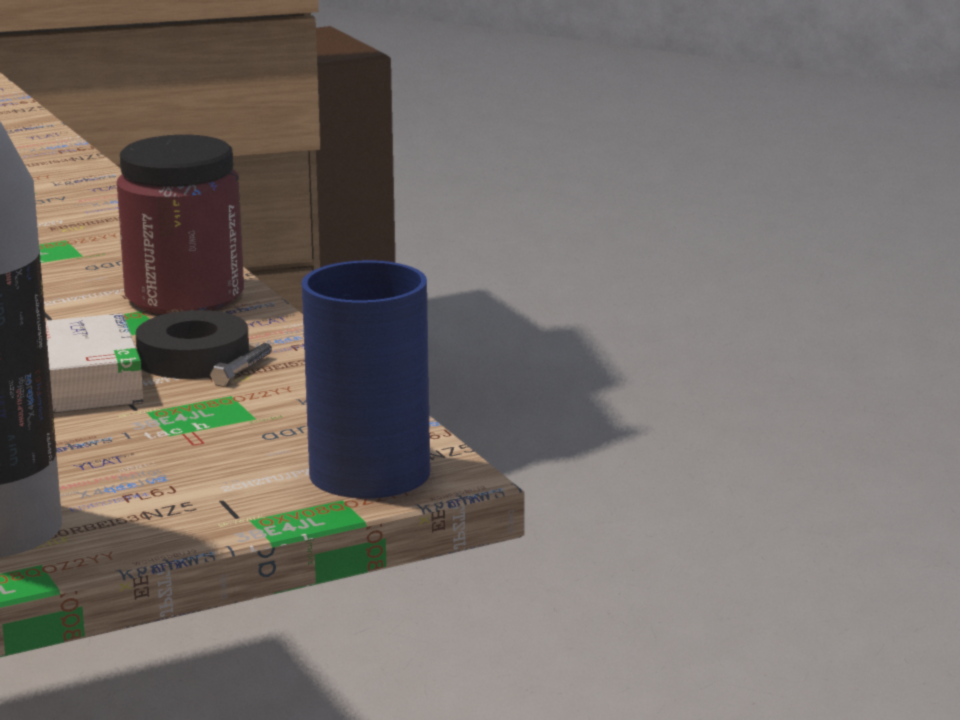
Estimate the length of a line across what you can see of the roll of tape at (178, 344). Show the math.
Real span ≈ 6.8 cm
Edges: (136, 344), (248, 344)
Span in the image = 248 - 136 = 112 px
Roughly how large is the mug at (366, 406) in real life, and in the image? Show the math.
Real span ≈ 12.9 cm
Edges: (364, 261), (368, 498)
Span in the image = sqrt((368 - 364)^2 + (498 - 261)^2) = 237 px
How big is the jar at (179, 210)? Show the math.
Real span ≈ 11.7 cm
Edges: (174, 135), (186, 310)
Span in the image = sqrt((186 - 174)^2 + (310 - 135)^2) = 175 px
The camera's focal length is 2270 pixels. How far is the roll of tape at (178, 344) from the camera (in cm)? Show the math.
Depth = focal length * real span / span in the image = 2270 * 6.8 / 112 = 137.8 cm
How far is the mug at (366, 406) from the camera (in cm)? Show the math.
Depth = focal length * real span / span in the image = 2270 * 12.9 / 237 = 123.6 cm
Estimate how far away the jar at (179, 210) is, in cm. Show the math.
Depth = focal length * real span / span in the image = 2270 * 11.7 / 175 = 151.8 cm
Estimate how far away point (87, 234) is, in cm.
164.0
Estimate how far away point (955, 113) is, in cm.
450.2
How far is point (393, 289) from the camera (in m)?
1.237
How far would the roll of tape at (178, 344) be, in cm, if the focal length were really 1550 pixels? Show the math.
Depth = focal length * real span / span in the image = 1550 * 6.8 / 112 = 94.1 cm
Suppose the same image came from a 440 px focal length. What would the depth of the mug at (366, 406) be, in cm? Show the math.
Depth = focal length * real span / span in the image = 440 * 12.9 / 237 = 23.9 cm
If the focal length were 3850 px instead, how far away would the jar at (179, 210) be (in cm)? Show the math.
Depth = focal length * real span / span in the image = 3850 * 11.7 / 175 = 257.4 cm
